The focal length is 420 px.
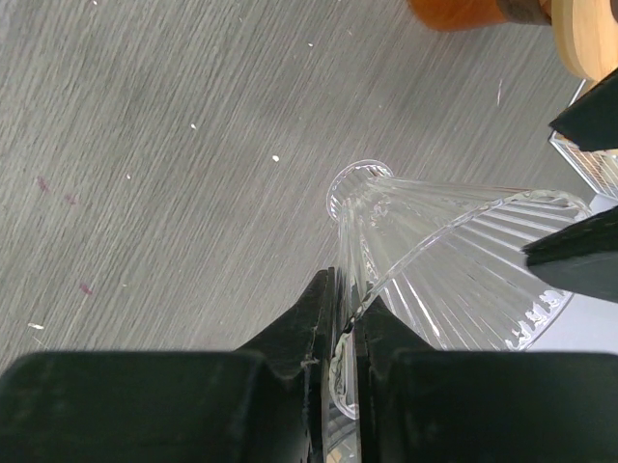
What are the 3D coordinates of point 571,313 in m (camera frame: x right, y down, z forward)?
(0.400, 0.126, 0.596)

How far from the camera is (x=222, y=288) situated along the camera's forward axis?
0.34 m

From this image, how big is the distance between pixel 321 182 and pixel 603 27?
0.683ft

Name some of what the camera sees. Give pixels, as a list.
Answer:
- clear ribbed glass dripper [450, 271]

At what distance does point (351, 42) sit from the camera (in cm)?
29.8

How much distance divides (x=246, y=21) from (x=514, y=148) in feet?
1.07

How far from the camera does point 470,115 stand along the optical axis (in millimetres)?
388

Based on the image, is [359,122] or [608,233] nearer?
[608,233]

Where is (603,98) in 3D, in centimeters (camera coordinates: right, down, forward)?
(10.1, -4.6, 13.3)

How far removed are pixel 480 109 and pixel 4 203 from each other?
0.38 metres

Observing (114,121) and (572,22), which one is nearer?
(572,22)

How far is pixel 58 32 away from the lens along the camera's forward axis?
0.22 meters

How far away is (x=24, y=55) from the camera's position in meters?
0.22

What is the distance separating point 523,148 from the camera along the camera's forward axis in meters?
0.45

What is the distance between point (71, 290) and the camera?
0.28m

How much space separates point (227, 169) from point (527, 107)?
330 millimetres

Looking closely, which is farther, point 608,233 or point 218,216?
point 218,216

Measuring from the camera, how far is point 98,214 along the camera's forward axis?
0.876 feet
